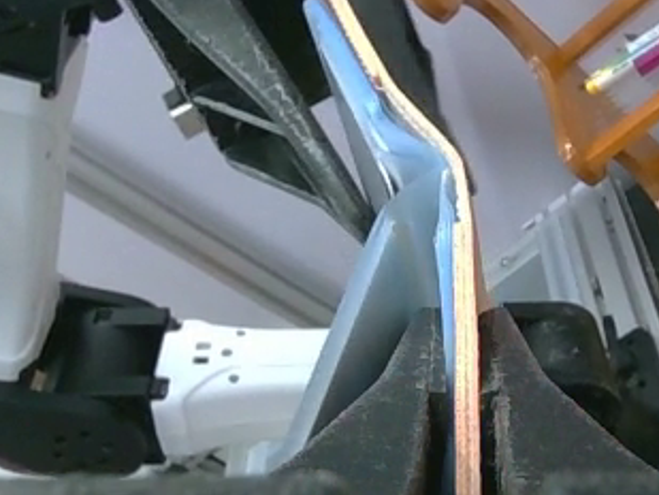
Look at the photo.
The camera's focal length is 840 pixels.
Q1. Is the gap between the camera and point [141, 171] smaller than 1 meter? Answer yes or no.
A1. yes

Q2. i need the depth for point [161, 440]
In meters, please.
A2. 0.476 meters

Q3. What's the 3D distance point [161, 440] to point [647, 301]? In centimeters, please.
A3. 36.9 centimeters

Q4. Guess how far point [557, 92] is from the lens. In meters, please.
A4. 0.548 meters

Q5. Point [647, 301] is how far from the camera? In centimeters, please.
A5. 61.9 centimeters

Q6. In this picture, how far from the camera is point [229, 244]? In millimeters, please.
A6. 805 millimeters

